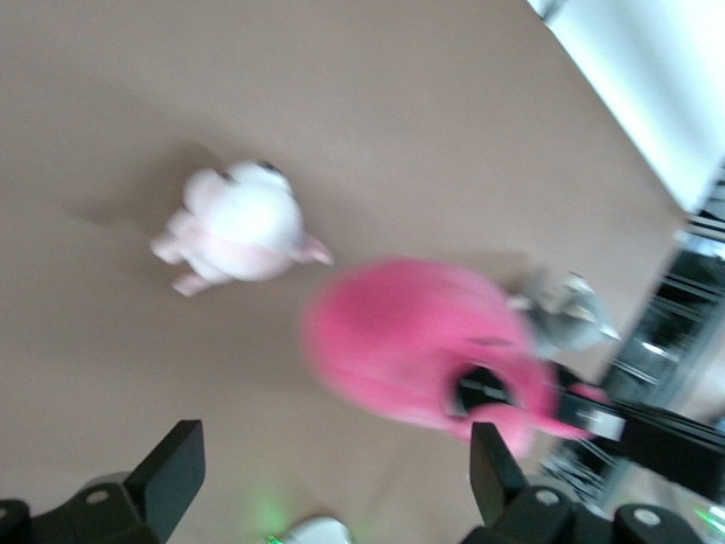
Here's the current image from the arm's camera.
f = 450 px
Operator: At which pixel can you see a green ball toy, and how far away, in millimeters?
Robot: Not found
Operator: Where in the image can you see any toy?
Robot: <409, 342>
